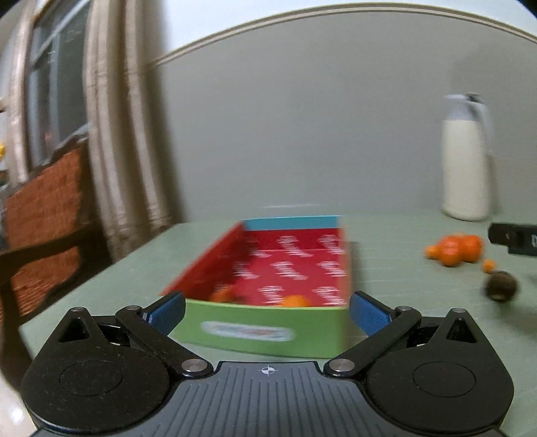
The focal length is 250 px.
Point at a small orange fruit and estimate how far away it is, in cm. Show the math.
Pixel: (299, 299)
Edges: (282, 301), (308, 301)
Apparent size = 308 - 282 = 26 px
Physical size ~ 2.5 cm
Distance = focal length * physical size / apparent size = 250 * 2.5 / 26 = 24.0 cm
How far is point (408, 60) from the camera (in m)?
0.444
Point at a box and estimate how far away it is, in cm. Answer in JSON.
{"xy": [267, 260], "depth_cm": 40.6}
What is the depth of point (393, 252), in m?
0.366
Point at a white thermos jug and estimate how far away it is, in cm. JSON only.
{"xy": [467, 132], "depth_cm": 35.9}
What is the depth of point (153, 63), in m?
0.643
